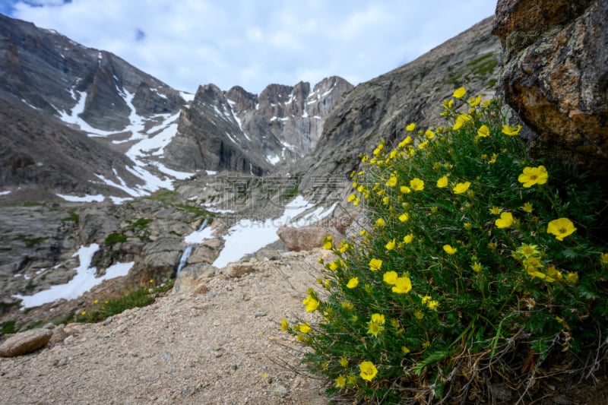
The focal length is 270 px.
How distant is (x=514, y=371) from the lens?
161 centimetres

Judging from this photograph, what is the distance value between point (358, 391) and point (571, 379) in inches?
47.0

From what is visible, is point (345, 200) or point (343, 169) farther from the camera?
point (343, 169)

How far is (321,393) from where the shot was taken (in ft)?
7.60

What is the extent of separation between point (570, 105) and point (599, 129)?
0.62ft

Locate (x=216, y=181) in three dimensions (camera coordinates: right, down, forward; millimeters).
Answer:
(-21151, -4988, 65250)

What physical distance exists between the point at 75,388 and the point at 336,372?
3.65 m

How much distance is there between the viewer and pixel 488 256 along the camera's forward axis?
1866 mm

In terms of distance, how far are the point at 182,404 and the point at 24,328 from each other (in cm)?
2681

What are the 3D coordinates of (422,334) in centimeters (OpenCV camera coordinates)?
(80, 89, 180)

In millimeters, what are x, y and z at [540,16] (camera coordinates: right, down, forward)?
(1638, -1288, 1857)

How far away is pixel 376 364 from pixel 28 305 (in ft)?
109

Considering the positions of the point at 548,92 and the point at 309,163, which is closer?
the point at 548,92

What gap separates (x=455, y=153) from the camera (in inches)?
96.7

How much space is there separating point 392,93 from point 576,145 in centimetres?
3938

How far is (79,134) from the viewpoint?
3056 inches

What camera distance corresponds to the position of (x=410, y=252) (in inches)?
88.0

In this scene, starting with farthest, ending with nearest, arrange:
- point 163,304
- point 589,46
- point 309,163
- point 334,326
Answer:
point 309,163
point 163,304
point 334,326
point 589,46

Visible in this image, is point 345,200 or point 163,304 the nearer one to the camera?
point 163,304

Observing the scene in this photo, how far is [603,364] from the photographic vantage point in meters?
1.44

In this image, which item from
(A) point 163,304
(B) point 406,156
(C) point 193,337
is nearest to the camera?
(B) point 406,156

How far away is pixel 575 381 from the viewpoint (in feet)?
4.88

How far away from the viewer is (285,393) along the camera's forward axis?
244cm
